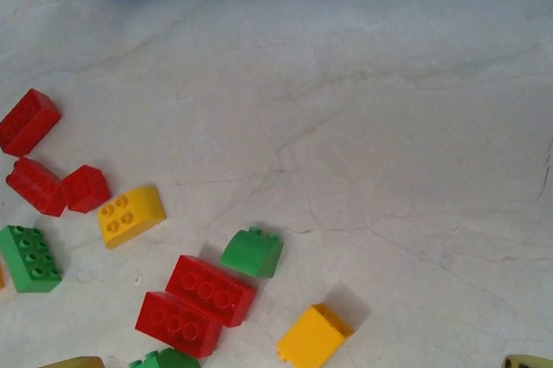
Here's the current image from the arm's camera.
Counting the green brick located at (165, 367) and the green lego located at (29, 259), how many lie further right in the image than the green lego located at (29, 259): one or none?
[A] none [B] one
[B]
Which direction should the green lego located at (29, 259) be nudged, right or left, to bring it sideways toward the green brick located at (165, 367) in the picture?
[A] right [B] left
[A]
